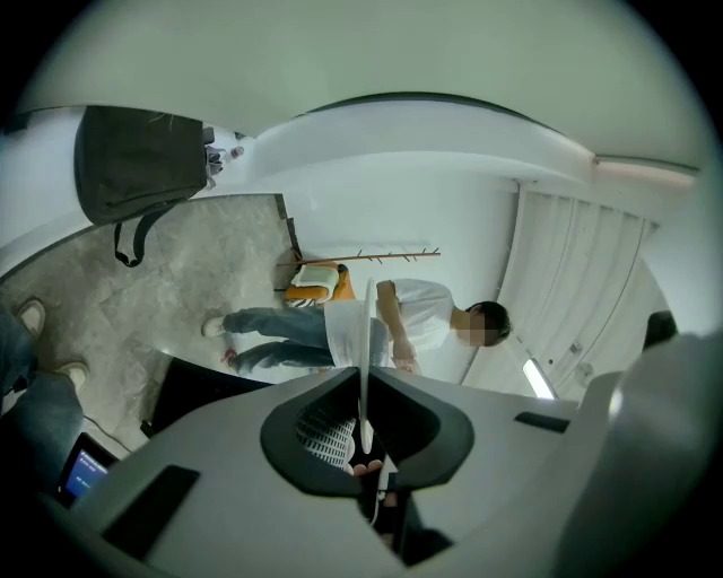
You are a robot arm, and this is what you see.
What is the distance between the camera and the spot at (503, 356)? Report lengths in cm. 196.4 centimetres, roughly.
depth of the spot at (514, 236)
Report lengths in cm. That's 154.4 centimetres.
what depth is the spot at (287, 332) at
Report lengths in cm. It's 69.4 centimetres away.
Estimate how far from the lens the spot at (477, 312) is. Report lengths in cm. About 64.6 centimetres.
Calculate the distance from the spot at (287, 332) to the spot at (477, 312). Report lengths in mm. Estimated: 823 millimetres.
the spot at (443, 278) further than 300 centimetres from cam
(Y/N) N
